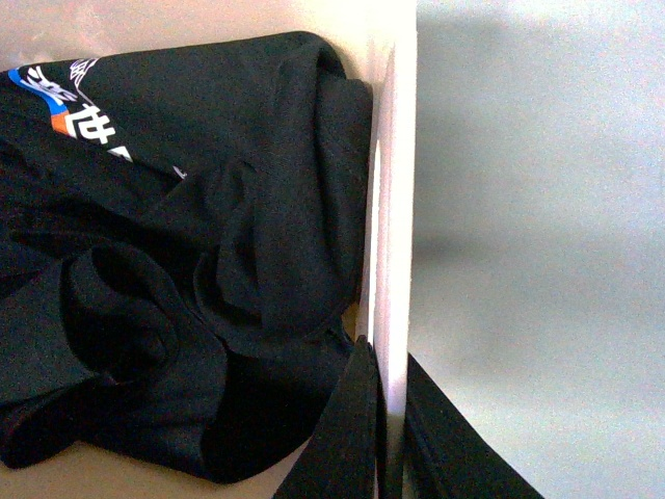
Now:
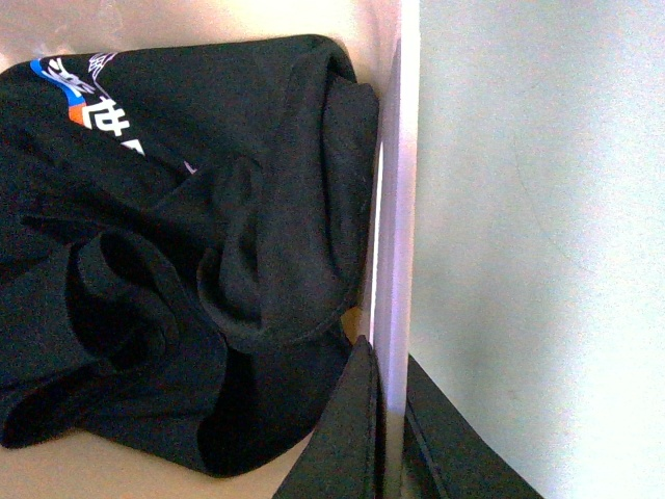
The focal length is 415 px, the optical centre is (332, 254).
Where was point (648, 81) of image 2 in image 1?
out of view
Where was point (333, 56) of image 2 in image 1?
moved
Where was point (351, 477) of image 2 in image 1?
on the gripper
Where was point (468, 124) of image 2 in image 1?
[473, 79]
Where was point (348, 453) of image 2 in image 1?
on the gripper
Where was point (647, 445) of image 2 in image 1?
out of view
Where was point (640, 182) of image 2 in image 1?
out of view
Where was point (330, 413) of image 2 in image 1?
on the gripper
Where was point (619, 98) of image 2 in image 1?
[644, 45]
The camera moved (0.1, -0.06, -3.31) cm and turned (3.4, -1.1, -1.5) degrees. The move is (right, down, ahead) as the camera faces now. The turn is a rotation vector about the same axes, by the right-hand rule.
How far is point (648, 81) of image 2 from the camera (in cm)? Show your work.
Same point in image 1: out of view, so can't triangulate
Depth ≈ 33.7 cm
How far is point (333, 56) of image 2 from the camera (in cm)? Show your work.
Same point in image 1: it moved, so can't triangulate
Depth ≈ 16.7 cm
